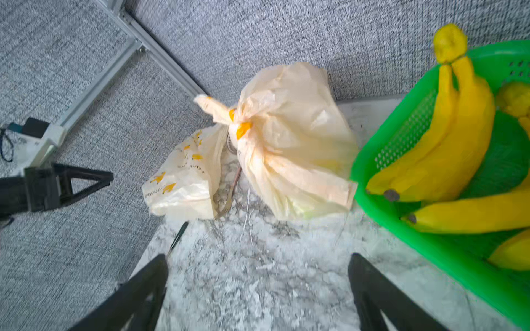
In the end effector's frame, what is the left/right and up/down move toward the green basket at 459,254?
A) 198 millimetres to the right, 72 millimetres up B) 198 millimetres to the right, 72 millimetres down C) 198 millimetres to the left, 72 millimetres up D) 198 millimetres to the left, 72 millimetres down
B
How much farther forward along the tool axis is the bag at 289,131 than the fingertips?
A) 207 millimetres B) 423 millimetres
A
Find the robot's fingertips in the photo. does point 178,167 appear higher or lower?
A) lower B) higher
B
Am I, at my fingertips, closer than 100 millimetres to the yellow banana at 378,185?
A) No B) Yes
A
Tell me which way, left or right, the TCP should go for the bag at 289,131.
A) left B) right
B
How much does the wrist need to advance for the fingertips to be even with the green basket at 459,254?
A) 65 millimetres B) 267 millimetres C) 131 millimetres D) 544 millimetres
A
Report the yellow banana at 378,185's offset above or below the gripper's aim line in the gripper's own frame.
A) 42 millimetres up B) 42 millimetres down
B
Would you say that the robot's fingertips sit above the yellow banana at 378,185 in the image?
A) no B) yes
A
